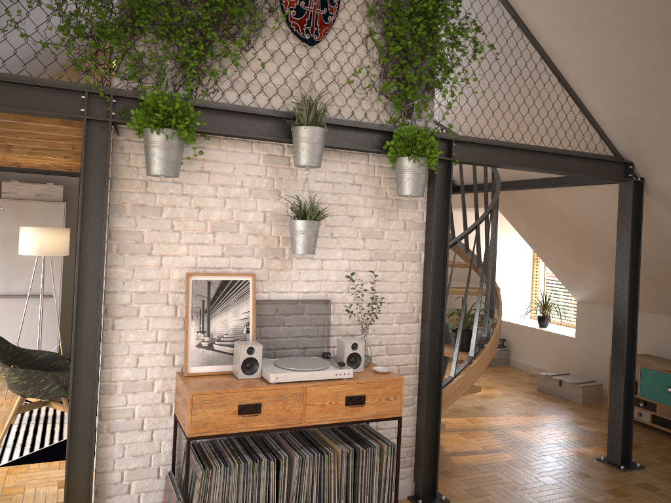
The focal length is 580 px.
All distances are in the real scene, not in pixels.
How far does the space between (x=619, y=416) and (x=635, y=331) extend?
0.71m

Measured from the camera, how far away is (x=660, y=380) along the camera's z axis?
564cm

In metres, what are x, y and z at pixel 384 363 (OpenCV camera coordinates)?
(0.34, 0.92, 3.93)

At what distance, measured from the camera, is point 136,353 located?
10.8 feet

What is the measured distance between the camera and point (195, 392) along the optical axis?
117 inches

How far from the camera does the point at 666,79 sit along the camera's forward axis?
391 cm

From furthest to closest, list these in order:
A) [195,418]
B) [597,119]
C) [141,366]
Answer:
1. [597,119]
2. [141,366]
3. [195,418]

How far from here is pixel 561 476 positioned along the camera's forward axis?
14.8 ft

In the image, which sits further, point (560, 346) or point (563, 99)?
point (560, 346)

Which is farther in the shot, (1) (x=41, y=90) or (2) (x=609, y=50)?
(2) (x=609, y=50)

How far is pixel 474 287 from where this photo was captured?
18.4 ft

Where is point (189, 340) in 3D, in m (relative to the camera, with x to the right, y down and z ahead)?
(-0.83, 0.64, 3.30)

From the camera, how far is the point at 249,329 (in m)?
3.45

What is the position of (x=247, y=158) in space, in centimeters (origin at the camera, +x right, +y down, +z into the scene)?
(-54, -41, 353)

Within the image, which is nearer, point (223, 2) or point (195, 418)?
point (195, 418)

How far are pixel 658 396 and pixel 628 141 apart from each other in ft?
8.83

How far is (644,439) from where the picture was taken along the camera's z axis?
5477mm

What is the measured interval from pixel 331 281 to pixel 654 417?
3.98 meters

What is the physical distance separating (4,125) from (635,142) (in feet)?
15.0

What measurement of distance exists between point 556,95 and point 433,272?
1.90 metres

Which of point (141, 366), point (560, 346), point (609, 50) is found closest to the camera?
point (141, 366)

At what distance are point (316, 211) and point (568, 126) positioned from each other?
2.66 meters

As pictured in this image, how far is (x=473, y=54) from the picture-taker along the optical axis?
13.6ft
